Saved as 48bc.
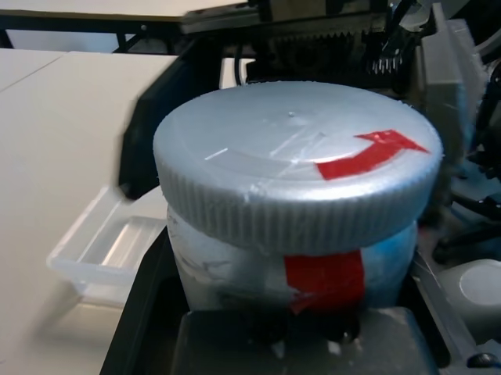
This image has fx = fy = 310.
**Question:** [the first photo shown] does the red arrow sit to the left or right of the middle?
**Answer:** right

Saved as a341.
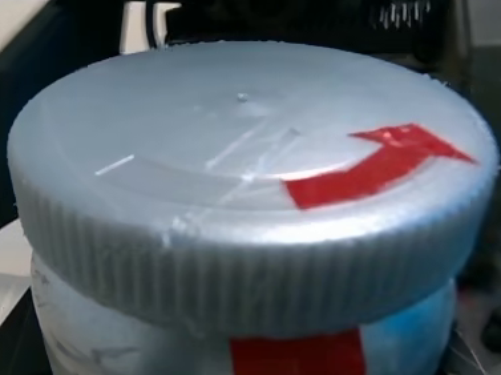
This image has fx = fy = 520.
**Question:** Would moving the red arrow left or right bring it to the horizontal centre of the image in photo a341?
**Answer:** left

